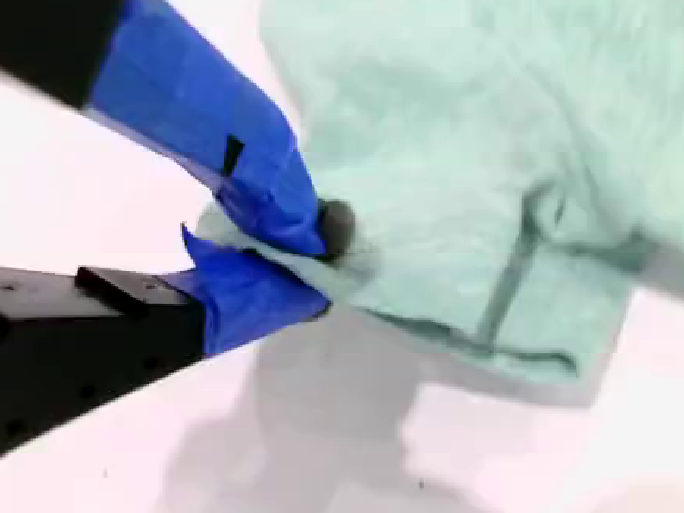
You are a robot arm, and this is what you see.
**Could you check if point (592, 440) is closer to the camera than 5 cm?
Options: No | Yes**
No

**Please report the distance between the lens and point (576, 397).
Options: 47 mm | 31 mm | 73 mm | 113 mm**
113 mm

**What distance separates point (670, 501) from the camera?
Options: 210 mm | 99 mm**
99 mm

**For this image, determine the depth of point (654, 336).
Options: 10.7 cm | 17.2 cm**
10.7 cm

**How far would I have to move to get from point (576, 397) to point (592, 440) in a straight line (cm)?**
0.8 cm

